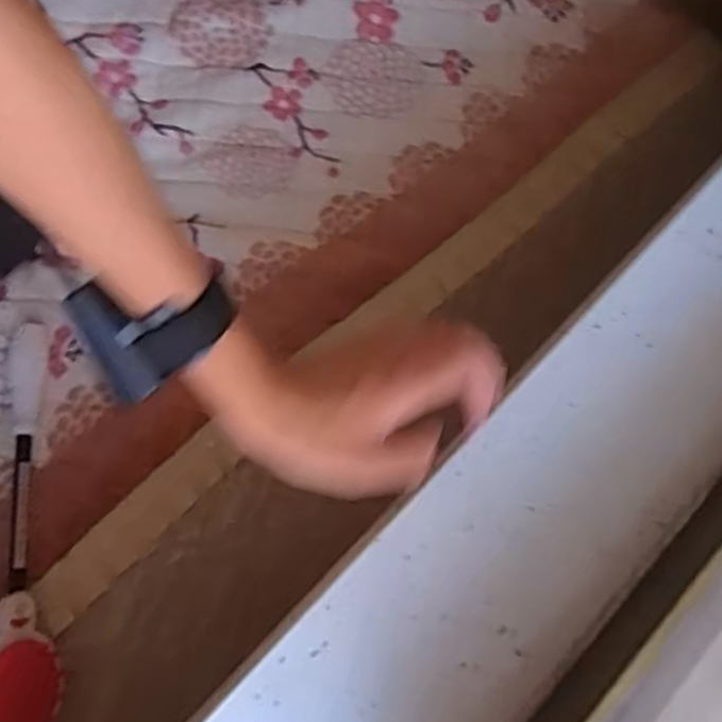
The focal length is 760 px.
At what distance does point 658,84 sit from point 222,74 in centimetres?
50.9

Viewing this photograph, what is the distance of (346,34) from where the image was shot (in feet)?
2.73

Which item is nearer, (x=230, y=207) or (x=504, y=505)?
(x=504, y=505)

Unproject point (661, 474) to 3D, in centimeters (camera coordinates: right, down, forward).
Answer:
(19.0, 6.6, 49.6)

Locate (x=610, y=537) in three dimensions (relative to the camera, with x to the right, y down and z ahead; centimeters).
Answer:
(15.3, 10.1, 49.0)

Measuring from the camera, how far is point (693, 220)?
0.51 meters

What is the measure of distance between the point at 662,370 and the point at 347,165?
438 millimetres

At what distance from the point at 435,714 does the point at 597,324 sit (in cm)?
24.6

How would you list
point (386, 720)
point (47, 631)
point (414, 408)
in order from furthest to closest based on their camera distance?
point (47, 631), point (386, 720), point (414, 408)

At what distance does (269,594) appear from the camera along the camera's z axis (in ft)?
2.48

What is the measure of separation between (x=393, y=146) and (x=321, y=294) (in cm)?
18.2

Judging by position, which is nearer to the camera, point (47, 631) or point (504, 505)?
point (504, 505)

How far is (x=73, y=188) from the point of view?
1.104 feet

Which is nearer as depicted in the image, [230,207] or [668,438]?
[668,438]

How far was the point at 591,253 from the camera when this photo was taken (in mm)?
789

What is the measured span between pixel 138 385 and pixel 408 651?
21.8 centimetres

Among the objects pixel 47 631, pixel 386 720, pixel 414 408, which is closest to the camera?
pixel 414 408

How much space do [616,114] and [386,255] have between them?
317 millimetres

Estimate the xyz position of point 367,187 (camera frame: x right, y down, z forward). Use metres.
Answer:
(0.008, -0.193, 0.811)

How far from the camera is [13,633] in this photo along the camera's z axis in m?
0.72

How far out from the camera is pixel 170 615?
0.76 meters

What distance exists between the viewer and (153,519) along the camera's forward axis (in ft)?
2.54

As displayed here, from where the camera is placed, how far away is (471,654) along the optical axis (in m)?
0.48
